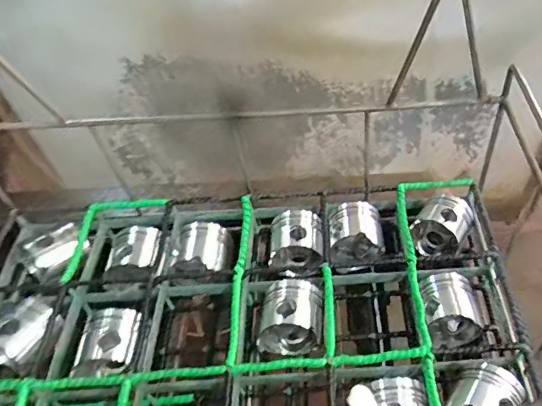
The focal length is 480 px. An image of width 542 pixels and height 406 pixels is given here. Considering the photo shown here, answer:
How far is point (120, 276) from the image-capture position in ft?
2.62

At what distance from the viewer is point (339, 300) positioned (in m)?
0.84

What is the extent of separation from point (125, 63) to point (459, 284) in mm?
1049

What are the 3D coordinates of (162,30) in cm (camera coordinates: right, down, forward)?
(-25.7, -42.5, 128.9)

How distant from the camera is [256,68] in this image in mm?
1325

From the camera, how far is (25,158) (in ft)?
3.85

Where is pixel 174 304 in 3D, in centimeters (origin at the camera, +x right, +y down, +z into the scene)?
(-15.2, 16.8, 81.3)

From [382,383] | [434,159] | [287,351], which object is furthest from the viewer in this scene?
[434,159]

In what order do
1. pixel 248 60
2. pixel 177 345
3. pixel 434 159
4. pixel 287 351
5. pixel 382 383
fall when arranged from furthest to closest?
pixel 434 159
pixel 248 60
pixel 177 345
pixel 287 351
pixel 382 383

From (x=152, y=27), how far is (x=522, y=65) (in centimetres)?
107.2

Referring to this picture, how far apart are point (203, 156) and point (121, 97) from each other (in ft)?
0.96

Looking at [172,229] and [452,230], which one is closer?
[452,230]

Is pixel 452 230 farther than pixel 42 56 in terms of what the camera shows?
No

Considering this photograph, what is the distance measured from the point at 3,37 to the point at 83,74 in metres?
0.17

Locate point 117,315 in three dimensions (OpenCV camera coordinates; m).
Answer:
(-0.214, 0.163, 0.730)

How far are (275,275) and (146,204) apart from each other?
0.847 ft

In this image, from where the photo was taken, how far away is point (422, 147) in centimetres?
147.4

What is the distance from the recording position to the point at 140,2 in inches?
49.16

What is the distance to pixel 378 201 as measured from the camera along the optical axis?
2.858 ft

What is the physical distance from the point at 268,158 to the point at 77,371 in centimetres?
97.5

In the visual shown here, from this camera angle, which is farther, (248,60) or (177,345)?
(248,60)

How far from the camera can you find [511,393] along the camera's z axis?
551 mm

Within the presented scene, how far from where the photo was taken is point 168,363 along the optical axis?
2.492 feet
